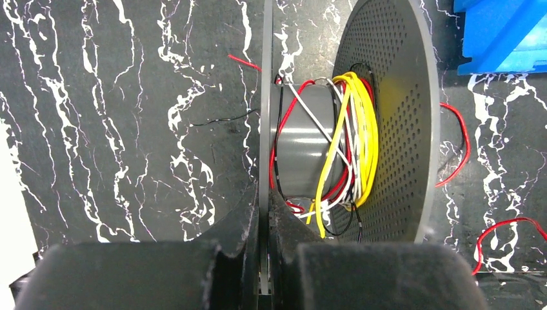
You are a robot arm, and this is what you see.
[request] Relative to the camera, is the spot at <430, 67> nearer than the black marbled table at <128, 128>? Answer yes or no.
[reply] Yes.
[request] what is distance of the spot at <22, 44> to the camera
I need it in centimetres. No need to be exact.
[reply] 34
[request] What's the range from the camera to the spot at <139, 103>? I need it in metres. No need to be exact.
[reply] 0.33
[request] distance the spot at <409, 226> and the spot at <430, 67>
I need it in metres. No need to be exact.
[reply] 0.06
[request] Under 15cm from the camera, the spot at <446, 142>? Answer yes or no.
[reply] No.
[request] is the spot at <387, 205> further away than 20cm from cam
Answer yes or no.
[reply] No.
